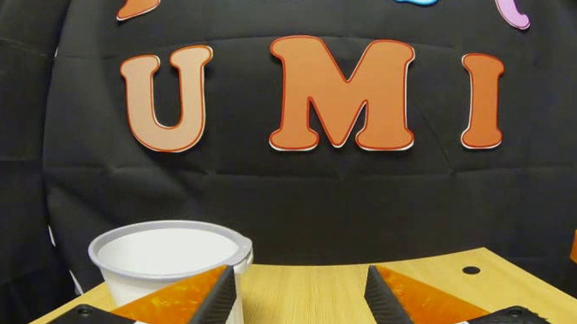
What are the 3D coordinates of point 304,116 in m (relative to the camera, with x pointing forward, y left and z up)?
(0.622, -0.036, 0.118)

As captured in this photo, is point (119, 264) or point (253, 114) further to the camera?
point (253, 114)

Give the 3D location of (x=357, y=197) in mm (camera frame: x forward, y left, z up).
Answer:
(647, -167, -101)

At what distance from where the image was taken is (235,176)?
2.215 feet

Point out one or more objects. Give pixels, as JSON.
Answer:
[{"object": "white garbage bin", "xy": [169, 260]}]

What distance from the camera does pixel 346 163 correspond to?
636 mm

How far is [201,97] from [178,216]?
371 millimetres

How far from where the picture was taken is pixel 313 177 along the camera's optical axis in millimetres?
654

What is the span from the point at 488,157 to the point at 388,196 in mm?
306

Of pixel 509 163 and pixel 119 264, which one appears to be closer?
pixel 119 264

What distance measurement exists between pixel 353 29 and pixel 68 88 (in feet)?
2.92

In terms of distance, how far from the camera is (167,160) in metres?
0.69

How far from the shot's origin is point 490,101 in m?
0.55

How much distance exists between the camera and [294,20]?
586mm

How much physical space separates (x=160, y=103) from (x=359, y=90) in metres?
0.51

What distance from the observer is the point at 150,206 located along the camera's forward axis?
70.6 cm

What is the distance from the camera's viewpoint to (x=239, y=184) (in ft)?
2.23

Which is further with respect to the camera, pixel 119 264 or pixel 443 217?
pixel 443 217
